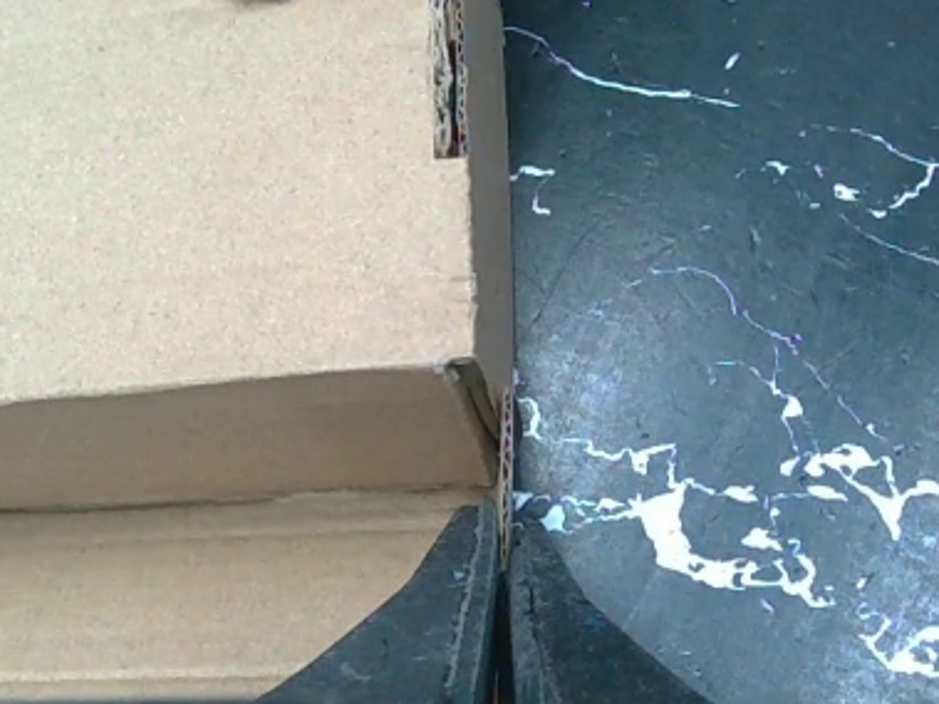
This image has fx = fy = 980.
- measured fingertip distance to the box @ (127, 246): 2.7 in
